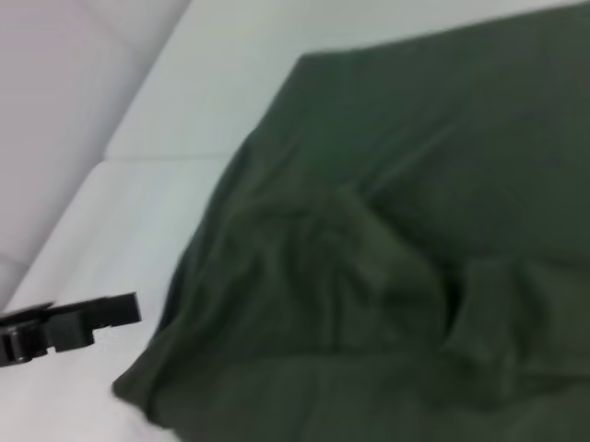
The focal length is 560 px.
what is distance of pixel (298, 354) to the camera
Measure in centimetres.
42.1 cm.

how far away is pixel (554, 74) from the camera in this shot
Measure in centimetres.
42.1 cm.

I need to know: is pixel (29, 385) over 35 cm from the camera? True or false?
True.

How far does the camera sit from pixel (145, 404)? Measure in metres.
0.475 m.

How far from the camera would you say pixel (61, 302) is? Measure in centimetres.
69.1 cm.

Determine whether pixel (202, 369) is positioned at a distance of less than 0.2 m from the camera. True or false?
False.

